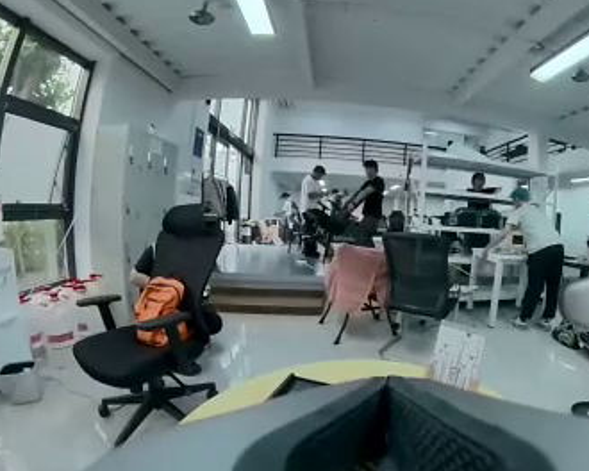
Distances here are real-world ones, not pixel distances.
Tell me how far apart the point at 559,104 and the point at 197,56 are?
4741mm

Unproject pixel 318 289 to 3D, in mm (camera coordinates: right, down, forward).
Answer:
(260, 626, 3073)

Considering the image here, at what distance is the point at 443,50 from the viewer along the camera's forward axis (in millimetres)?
2183

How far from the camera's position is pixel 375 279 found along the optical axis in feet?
6.575

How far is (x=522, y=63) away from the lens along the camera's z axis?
1871 millimetres

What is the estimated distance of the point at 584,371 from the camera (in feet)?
3.393

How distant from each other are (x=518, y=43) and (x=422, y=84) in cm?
148.9

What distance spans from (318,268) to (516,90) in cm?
379.0

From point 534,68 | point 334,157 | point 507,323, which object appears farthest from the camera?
point 334,157

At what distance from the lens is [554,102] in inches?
89.85

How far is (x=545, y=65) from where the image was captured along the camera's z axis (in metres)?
1.370

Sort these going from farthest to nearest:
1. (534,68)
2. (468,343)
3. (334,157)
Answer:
(334,157)
(534,68)
(468,343)

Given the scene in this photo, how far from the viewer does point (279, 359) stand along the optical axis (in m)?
1.922

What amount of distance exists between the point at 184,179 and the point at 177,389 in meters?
3.353

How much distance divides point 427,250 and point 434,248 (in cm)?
5.4

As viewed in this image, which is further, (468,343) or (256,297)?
(256,297)

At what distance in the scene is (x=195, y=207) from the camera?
1.514 meters

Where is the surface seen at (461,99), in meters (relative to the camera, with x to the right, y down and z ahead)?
(2.014, -1.829, 2.773)

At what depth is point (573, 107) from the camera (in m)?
2.182

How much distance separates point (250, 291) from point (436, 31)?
3.323 m

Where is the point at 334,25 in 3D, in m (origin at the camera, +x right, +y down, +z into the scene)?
(0.248, -2.003, 2.213)

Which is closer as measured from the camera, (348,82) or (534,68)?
(534,68)

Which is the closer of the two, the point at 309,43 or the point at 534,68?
the point at 534,68
